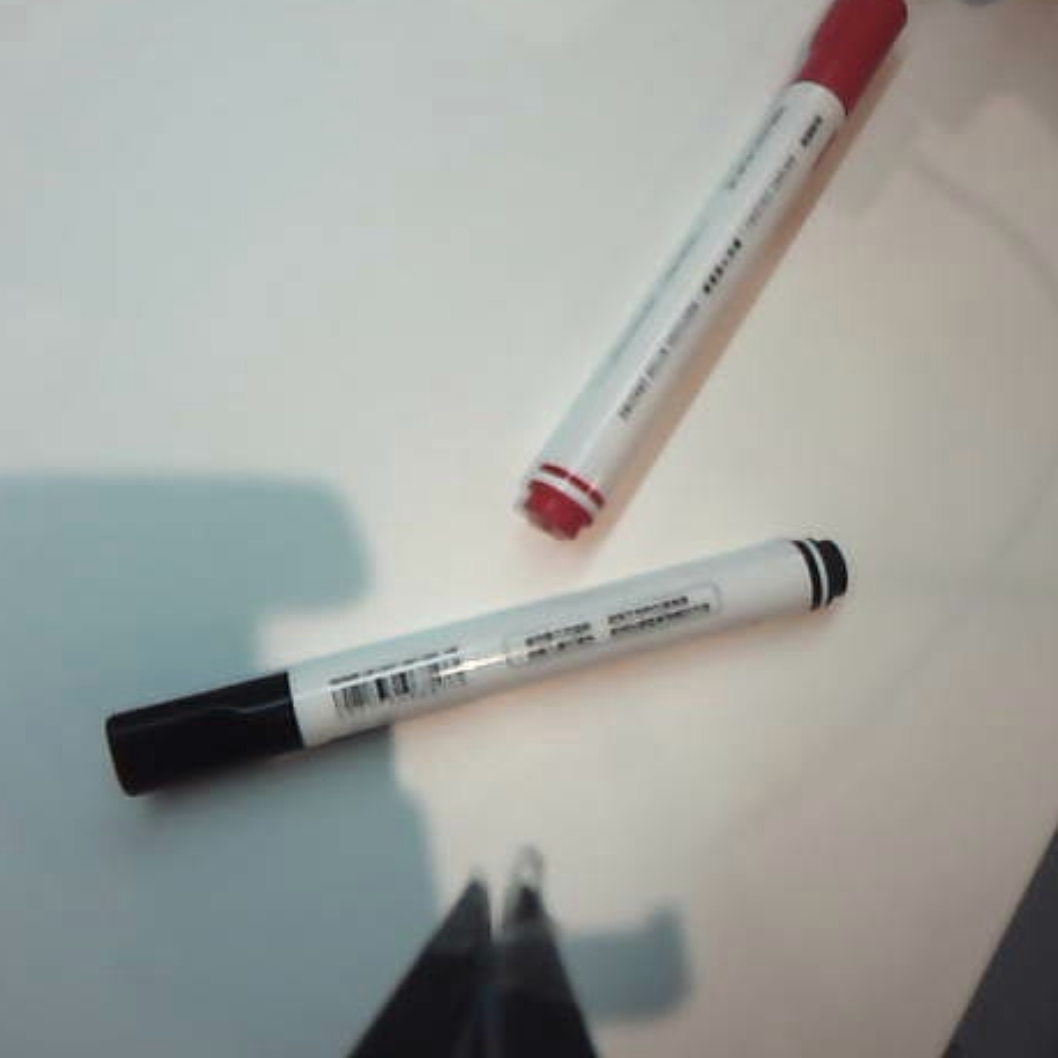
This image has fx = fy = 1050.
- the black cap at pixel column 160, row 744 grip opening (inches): 0.5
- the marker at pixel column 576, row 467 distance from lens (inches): 8.2
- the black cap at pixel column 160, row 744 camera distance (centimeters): 18.4
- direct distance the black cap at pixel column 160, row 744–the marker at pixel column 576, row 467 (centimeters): 9.0
